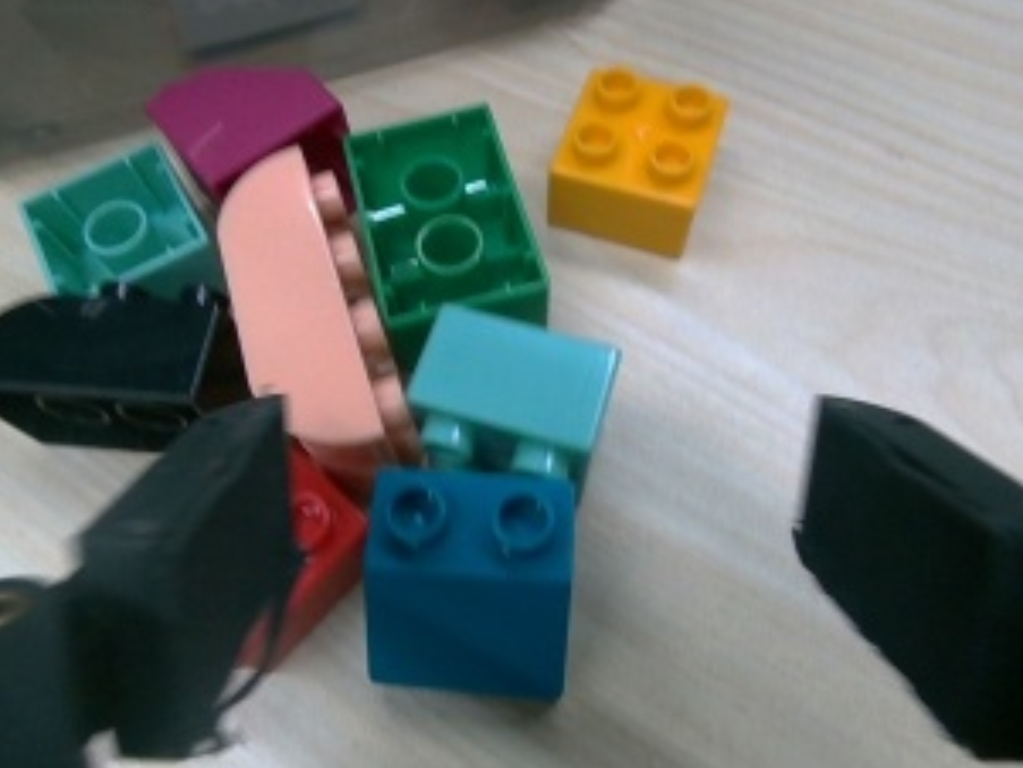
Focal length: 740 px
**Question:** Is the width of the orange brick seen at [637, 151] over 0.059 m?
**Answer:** No

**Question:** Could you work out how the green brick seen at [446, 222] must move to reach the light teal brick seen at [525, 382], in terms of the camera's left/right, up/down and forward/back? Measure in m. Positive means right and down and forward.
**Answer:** (+0.01, +0.03, -0.03)

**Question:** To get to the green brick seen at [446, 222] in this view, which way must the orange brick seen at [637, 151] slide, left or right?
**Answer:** left

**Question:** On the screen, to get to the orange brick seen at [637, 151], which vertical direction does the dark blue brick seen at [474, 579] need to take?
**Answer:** up

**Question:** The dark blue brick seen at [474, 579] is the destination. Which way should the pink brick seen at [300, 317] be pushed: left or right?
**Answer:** right

